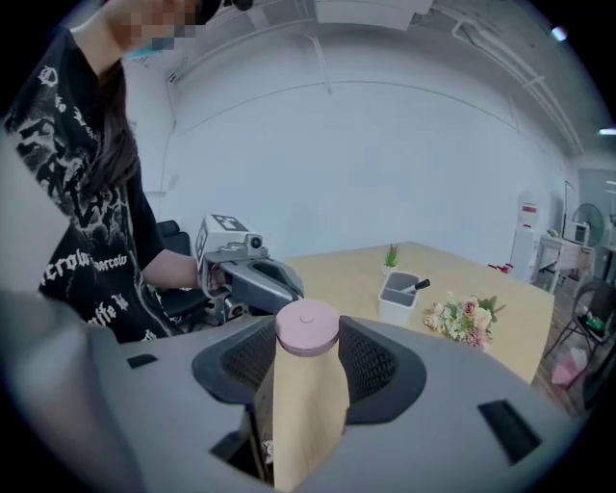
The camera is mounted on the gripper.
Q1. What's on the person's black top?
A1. white lettering and graphic prints

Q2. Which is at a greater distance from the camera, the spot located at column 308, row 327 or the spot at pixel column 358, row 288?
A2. The spot at pixel column 358, row 288 is deeper.

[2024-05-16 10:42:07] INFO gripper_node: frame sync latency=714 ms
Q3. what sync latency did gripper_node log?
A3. It logged a frame sync latency of 714 ms.

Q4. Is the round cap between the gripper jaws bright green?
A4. No, the cap between the jaws is pink.

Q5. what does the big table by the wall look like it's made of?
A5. It looks like light wood or a wood-look laminate.

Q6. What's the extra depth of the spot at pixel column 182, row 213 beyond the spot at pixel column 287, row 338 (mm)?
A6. Around 1229 mm deeper.

